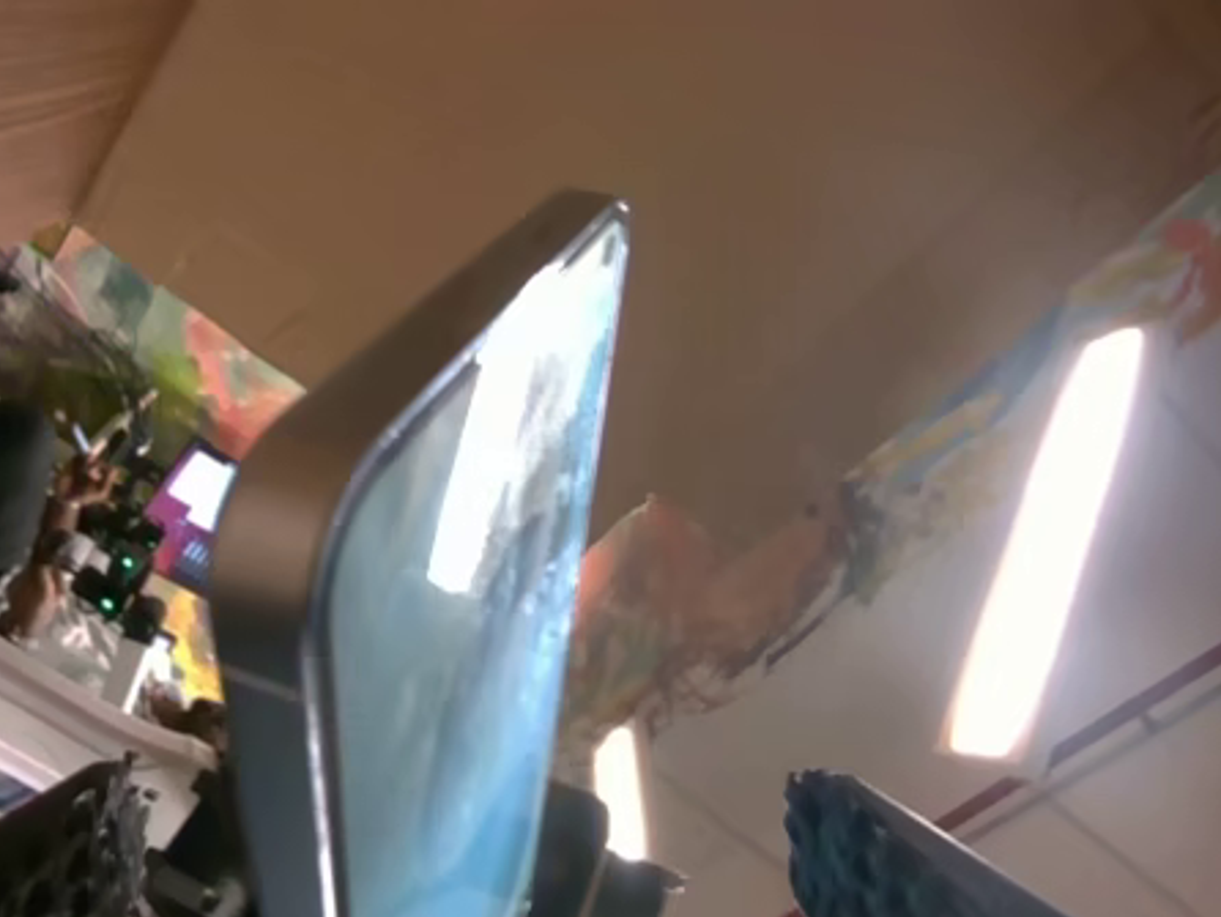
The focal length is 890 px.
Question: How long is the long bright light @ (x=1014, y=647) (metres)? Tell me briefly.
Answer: The span of the long bright light @ (x=1014, y=647) along its longest direction is 1.112 m.

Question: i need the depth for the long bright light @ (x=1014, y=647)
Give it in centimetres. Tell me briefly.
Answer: From where the picture was taken, the long bright light @ (x=1014, y=647) is about 210.6 cm away.

